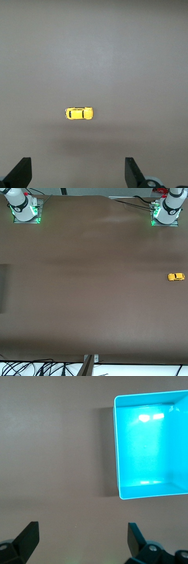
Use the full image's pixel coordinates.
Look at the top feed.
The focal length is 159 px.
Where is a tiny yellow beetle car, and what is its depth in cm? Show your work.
Location: (78, 113)
Edges: (65, 113), (93, 113)
Span in pixels = 93 - 65 = 28 px
True span: about 10.8 cm
Depth = focal length * true span / span in pixels = 159 * 10.8 / 28 = 61.3 cm
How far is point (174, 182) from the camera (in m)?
0.650
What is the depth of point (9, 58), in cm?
62.1
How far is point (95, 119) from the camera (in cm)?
63.7
